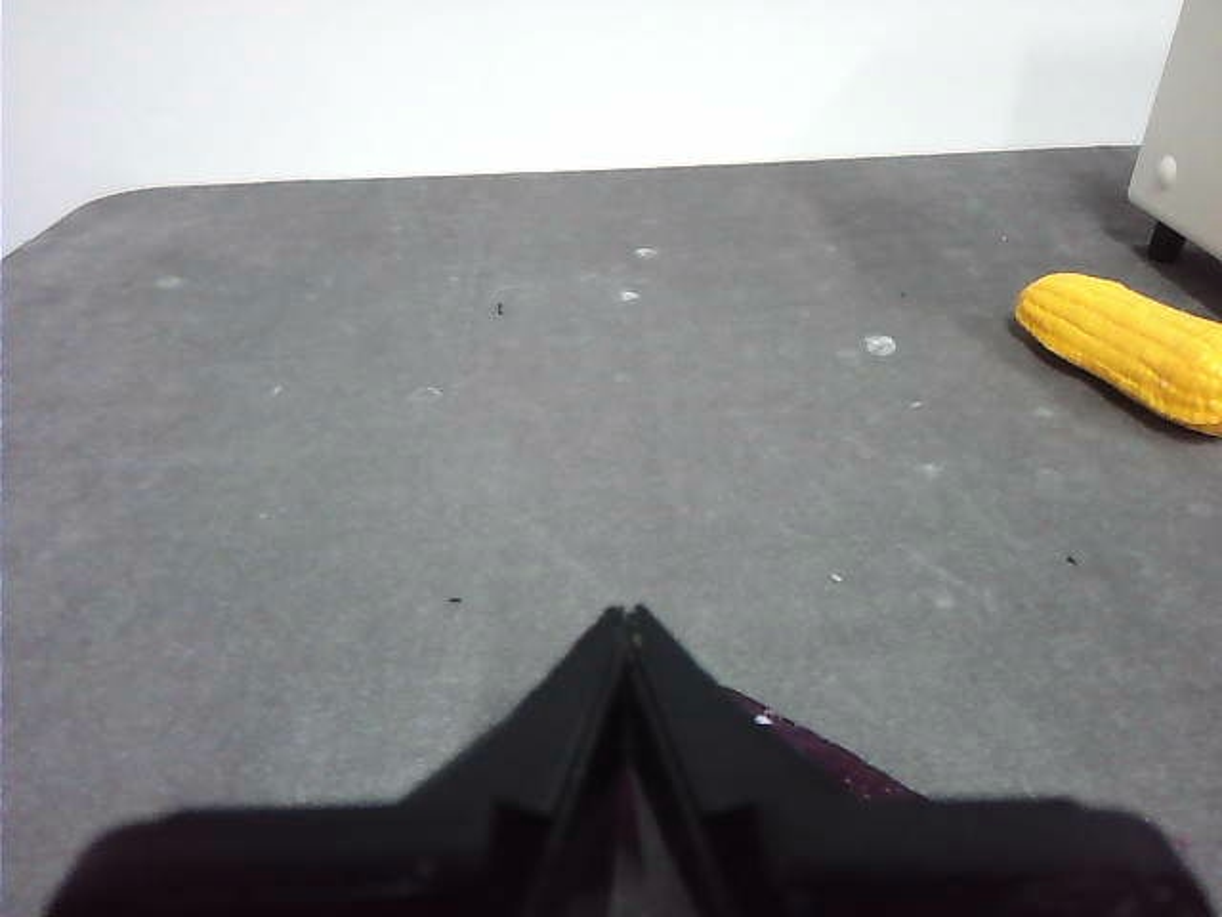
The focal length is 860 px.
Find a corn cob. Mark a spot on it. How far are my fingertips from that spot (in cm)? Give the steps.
Where the fingertips would meet: pixel (632, 668), depth ≈ 12.3 cm
Corn cob: pixel (1156, 352), depth ≈ 37.0 cm
Ahead = object depth − fingertip depth = 37.0 − 12.3 = 24.7 cm
Right of the fingertips ≈ 22.4 cm
Down from the fingertips ≈ -7.5 cm
Total distance = √(ahead² + right² + down²) = √(24.7² + 22.4² + (-7.5)²) = 34.2 cm
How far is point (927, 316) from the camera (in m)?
0.48
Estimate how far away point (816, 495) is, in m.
0.35
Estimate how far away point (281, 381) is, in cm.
43.6
